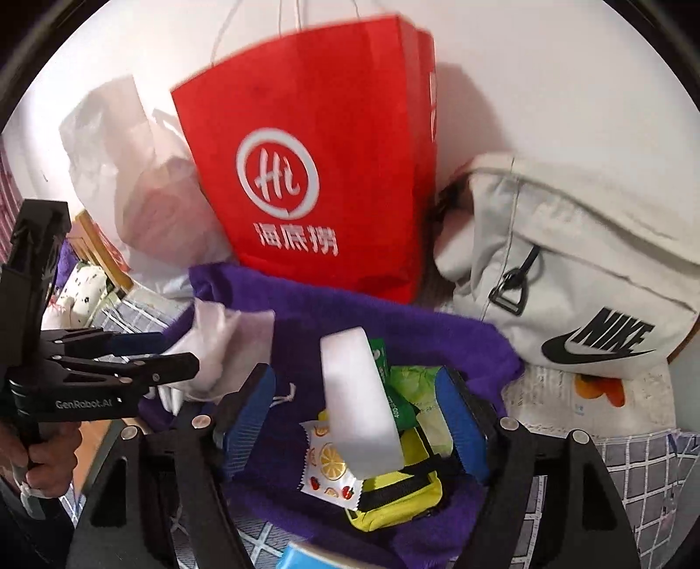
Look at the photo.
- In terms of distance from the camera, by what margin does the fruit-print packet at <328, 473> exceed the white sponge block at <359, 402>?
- Approximately 4.0 cm
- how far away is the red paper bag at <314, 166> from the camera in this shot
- Approximately 18.7 cm
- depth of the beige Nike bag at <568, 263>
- Approximately 15.6 cm
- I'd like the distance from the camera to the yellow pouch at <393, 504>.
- Approximately 13.5 cm
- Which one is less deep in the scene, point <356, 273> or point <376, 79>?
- Point <376, 79>
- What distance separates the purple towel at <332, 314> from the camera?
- Approximately 27.5 cm
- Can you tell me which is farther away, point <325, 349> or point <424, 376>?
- Point <424, 376>
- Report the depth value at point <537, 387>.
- Approximately 20.9 cm
